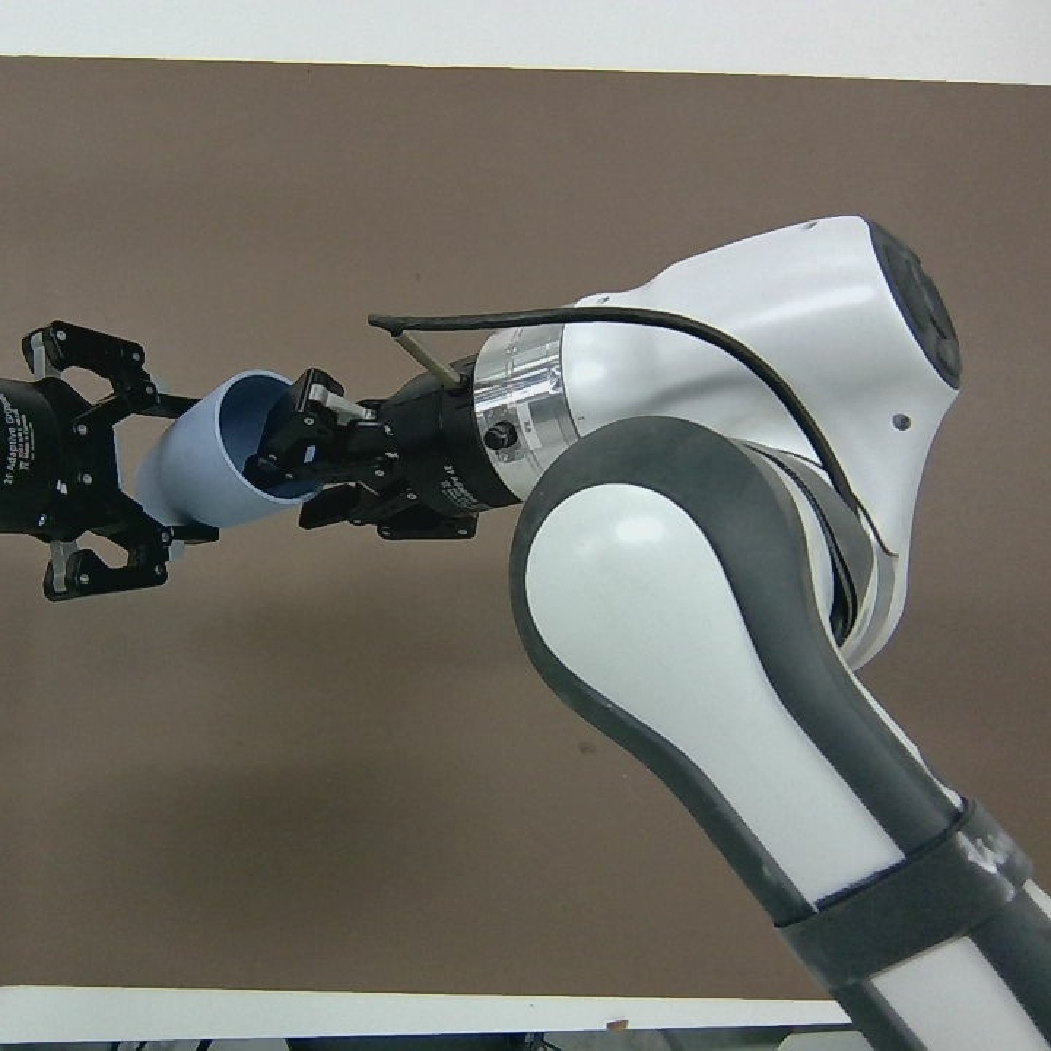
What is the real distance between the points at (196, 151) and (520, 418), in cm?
59.1
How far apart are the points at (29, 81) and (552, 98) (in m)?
0.464
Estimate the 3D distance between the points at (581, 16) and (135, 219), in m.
0.439
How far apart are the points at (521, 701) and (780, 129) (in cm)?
55.5
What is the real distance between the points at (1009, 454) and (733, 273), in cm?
62.9
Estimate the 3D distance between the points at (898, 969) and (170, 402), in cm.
43.4
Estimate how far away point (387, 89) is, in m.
0.885
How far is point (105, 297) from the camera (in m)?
0.875
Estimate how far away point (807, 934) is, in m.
0.282
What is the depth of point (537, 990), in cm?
81.6
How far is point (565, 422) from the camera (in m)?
0.411
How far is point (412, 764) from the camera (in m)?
0.837
